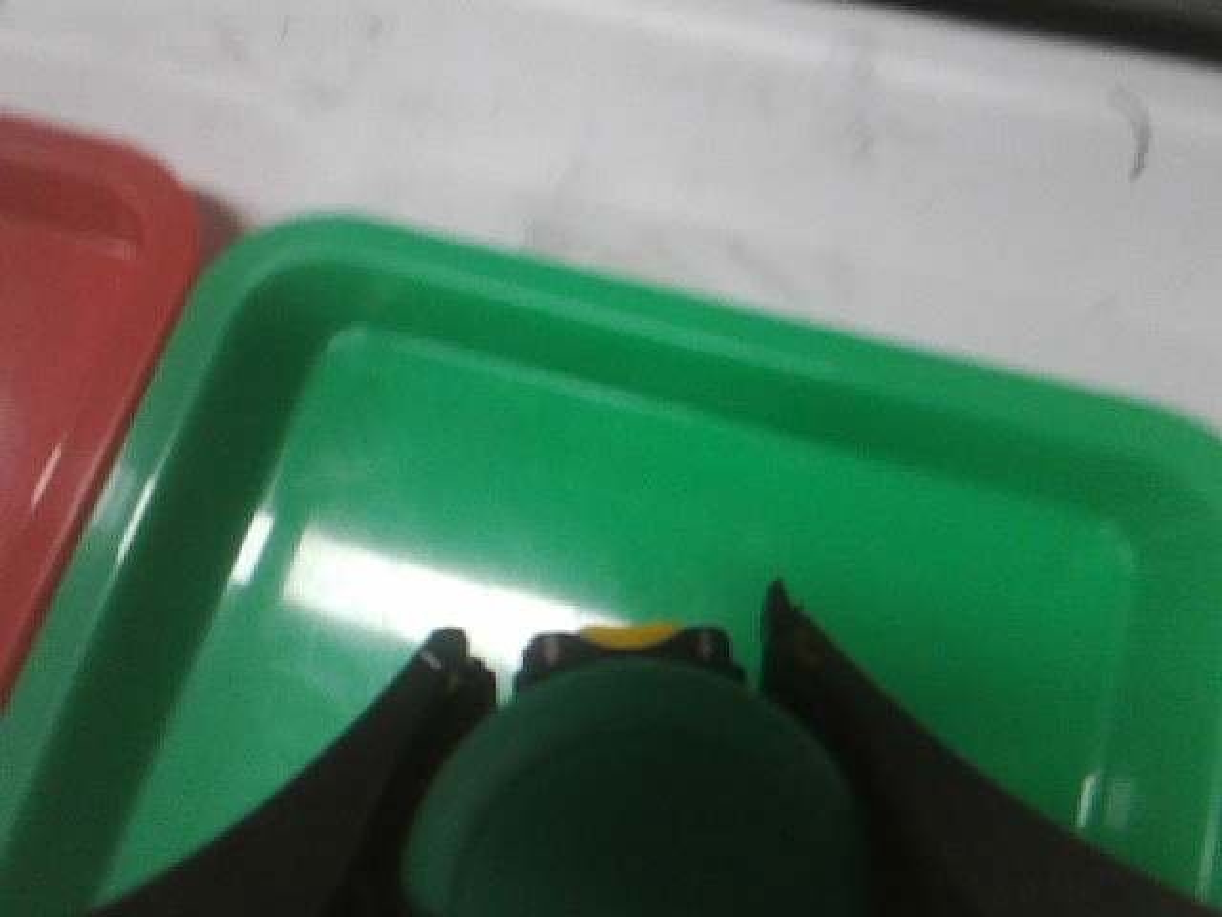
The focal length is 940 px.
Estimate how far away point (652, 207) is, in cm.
26.1
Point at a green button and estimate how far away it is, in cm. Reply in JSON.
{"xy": [640, 791], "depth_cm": 7.3}
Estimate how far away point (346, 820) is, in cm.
7.3
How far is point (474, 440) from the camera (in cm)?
24.9
